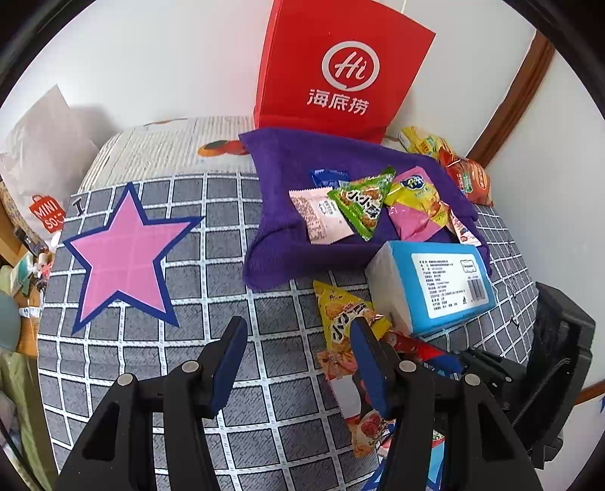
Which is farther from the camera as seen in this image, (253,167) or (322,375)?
(253,167)

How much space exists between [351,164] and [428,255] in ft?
0.643

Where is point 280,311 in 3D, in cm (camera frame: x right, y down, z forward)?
(-1.7, 4.4, 20.8)

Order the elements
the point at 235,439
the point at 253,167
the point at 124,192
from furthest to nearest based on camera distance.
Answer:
1. the point at 253,167
2. the point at 124,192
3. the point at 235,439

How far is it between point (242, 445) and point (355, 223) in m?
0.255

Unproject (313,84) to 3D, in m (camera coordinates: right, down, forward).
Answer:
(0.021, -0.249, 0.255)

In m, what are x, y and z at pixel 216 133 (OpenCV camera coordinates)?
(-0.137, -0.214, 0.326)

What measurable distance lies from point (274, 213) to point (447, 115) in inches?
22.95

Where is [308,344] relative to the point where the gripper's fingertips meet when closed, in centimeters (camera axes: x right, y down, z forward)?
(0.9, 3.8, 6.8)

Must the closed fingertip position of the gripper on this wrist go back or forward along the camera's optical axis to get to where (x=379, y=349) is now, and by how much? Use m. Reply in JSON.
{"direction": "back", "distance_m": 0.043}

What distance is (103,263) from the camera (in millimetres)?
183

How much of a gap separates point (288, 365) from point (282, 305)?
55 mm

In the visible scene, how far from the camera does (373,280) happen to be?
9.06 inches

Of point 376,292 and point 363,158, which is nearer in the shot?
point 376,292

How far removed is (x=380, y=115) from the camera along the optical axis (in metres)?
0.310

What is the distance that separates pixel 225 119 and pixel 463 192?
47.6cm

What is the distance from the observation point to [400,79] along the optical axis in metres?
0.246

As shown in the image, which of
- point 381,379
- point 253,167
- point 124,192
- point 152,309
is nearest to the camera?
point 381,379

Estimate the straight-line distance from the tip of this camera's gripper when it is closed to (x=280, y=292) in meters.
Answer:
0.089

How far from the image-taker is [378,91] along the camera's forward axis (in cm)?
26.7

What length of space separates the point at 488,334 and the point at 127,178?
0.565 meters

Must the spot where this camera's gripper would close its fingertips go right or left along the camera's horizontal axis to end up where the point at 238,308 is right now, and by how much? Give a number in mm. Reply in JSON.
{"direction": "left", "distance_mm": 54}

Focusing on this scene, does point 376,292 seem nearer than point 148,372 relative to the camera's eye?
No

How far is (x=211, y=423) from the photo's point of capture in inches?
5.70

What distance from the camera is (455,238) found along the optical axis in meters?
0.309

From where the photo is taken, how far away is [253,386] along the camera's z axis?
169 millimetres

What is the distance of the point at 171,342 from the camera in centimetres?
16.9
